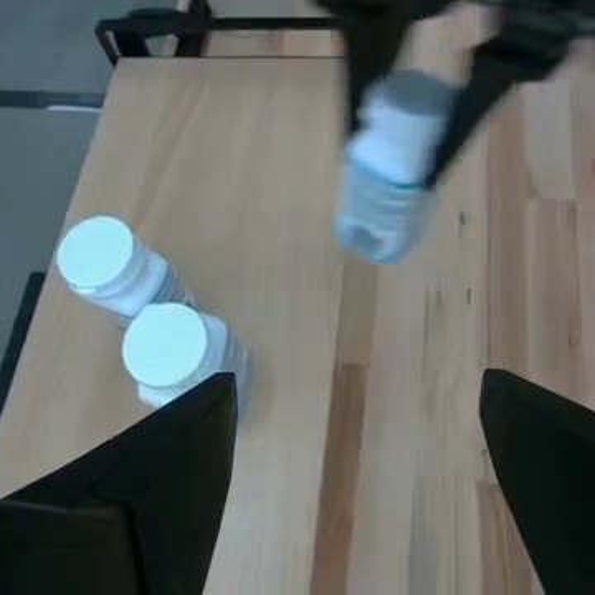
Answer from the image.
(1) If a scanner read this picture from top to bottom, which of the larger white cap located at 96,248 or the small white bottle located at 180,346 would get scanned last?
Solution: The small white bottle.
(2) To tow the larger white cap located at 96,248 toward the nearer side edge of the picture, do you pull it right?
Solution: No.
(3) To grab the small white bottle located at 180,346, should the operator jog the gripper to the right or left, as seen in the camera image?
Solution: Left.
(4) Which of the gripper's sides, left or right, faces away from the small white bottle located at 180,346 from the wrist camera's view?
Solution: Right.
